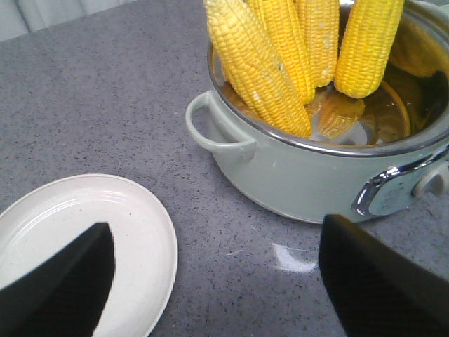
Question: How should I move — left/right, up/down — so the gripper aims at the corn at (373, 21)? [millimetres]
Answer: 157 millimeters right; 66 millimeters up

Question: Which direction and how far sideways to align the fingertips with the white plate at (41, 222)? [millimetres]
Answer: 179 millimeters left

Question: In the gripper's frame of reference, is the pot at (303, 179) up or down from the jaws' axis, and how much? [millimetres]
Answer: 53 millimeters down

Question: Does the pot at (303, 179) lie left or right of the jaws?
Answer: right

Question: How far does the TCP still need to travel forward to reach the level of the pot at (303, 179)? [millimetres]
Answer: around 158 millimeters

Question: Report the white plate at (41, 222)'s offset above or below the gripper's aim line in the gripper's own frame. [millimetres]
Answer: 129 millimeters down

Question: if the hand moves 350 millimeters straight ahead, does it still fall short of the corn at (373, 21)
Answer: no

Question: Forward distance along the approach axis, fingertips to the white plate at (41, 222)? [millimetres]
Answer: around 215 millimeters

